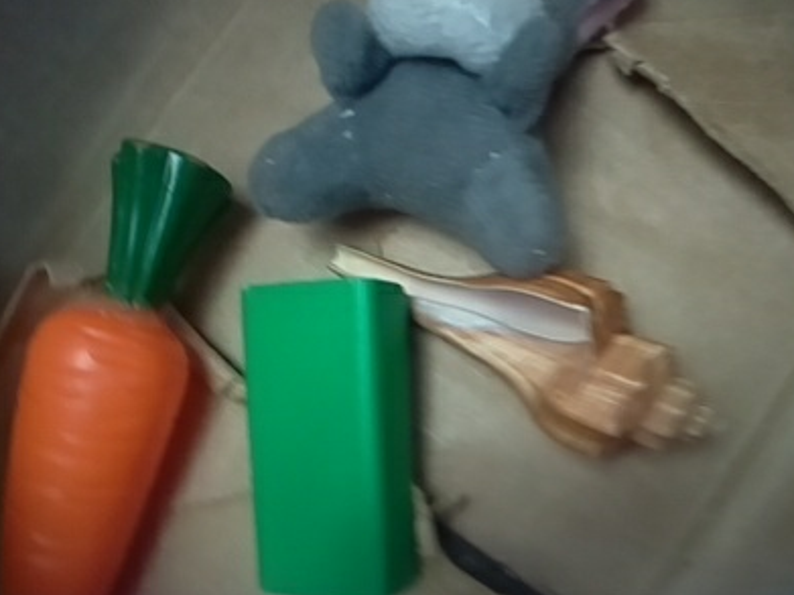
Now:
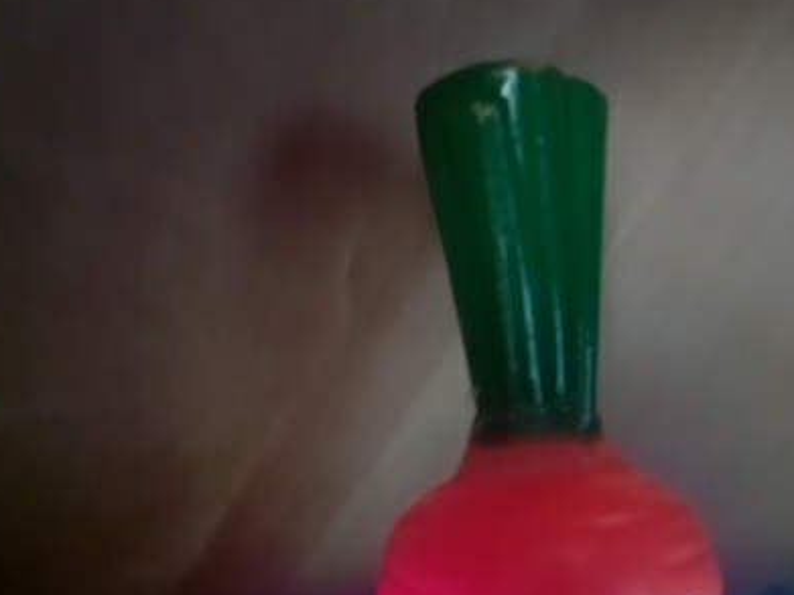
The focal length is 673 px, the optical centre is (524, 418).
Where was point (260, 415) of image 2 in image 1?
out of view
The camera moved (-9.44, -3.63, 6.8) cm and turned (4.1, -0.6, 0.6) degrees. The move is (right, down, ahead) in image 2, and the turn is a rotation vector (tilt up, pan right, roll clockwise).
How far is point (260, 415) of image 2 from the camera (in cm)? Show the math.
Match in image 1: out of view, so can't triangulate
Depth by eye ~ 8.0 cm
